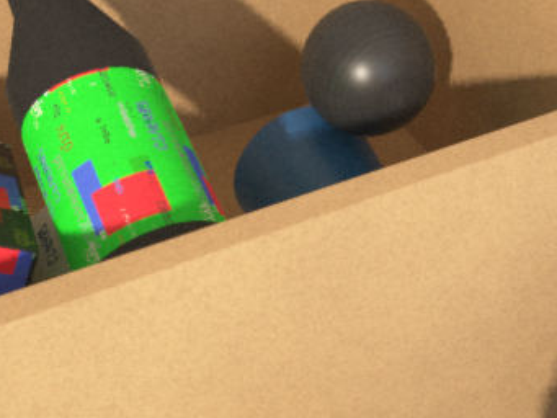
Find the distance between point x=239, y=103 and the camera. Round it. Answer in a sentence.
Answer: That's 59 cm.
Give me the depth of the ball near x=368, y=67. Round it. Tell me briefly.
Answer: About 42 cm from the camera.
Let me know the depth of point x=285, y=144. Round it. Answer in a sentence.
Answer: It's about 46 cm away.
